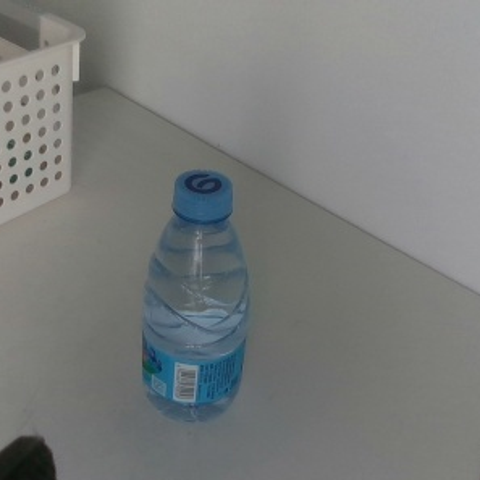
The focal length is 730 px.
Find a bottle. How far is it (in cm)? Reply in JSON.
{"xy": [194, 290], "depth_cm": 40.5}
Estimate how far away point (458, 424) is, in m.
0.495
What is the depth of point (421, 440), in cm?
48.0
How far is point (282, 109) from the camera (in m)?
0.666
